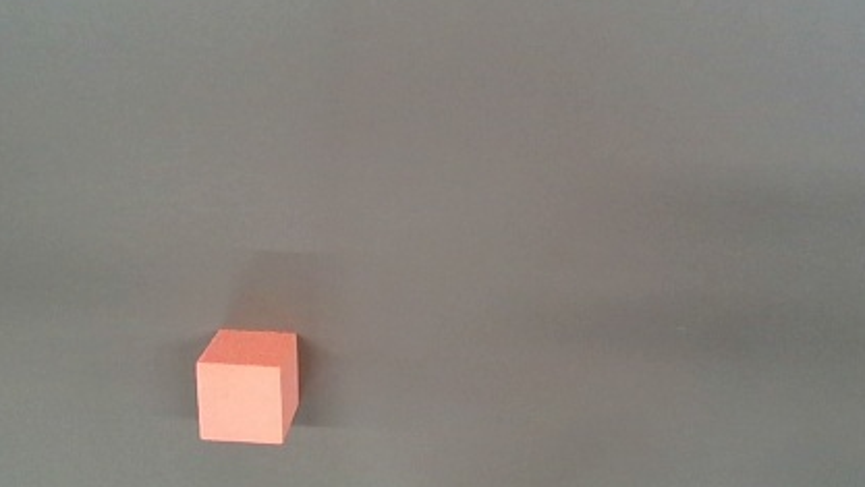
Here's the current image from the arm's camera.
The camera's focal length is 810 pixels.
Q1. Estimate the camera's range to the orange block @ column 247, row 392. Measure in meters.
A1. 0.572 meters.

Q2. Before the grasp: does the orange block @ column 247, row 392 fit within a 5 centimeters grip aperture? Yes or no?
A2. No.

